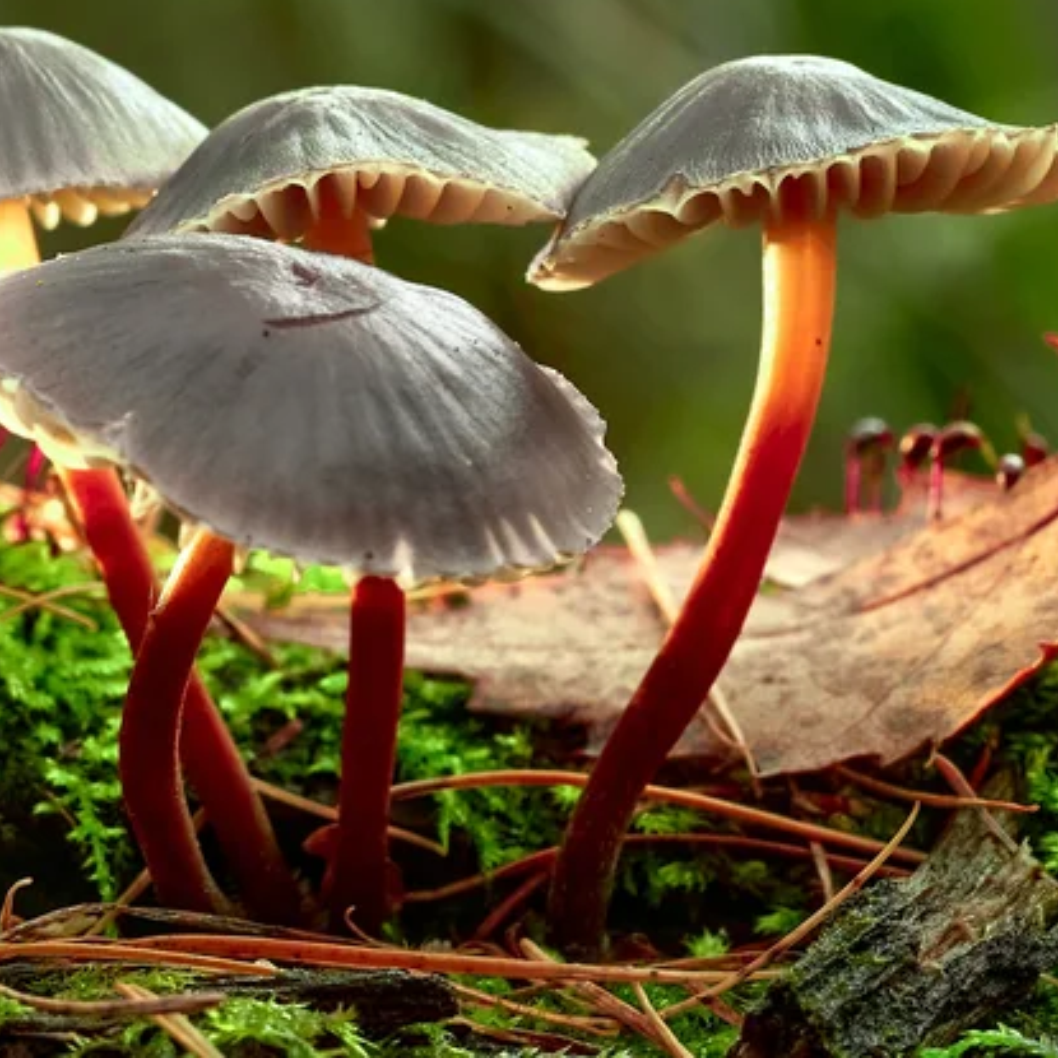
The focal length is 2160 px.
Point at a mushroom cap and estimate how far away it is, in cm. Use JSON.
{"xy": [291, 404], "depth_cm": 8.4}
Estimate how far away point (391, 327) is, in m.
0.088
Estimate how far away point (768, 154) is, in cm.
9.1
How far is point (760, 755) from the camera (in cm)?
10.6
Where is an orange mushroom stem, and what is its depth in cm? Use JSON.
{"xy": [717, 574], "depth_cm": 9.9}
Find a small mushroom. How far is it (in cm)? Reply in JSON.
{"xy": [799, 202], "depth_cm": 9.9}
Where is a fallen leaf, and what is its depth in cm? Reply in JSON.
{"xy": [891, 600], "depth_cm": 11.6}
